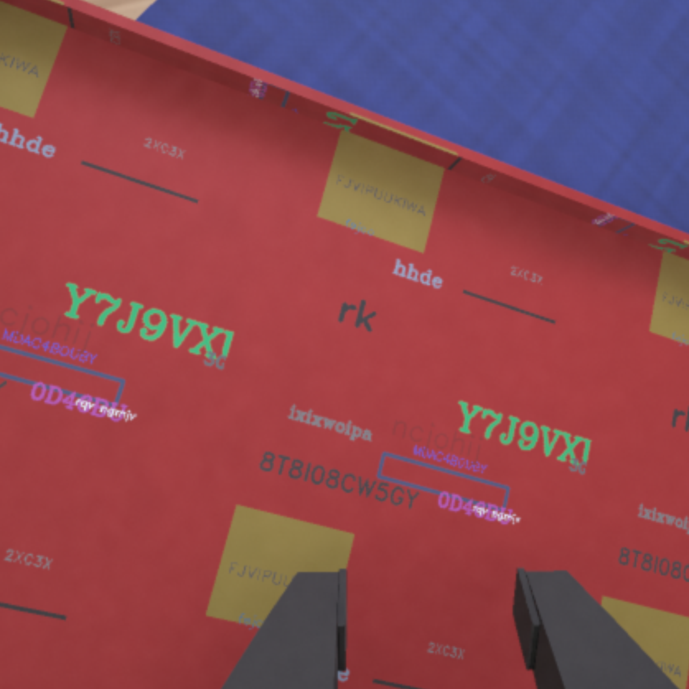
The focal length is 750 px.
Looking through the camera, the tray @ <310, 398> is about 0.15 m away.
Looking through the camera, pixel <297, 518> is about 0.15 m away.
Looking through the camera, pixel <455, 9> is about 0.18 m away.
Looking through the camera, pixel <266, 498> is about 0.15 m away.
Looking through the camera, pixel <28, 182> is about 0.15 m away.
Looking through the camera, pixel <284, 432> is about 0.15 m away.
The camera depth at pixel <127, 351> is 0.15 m.
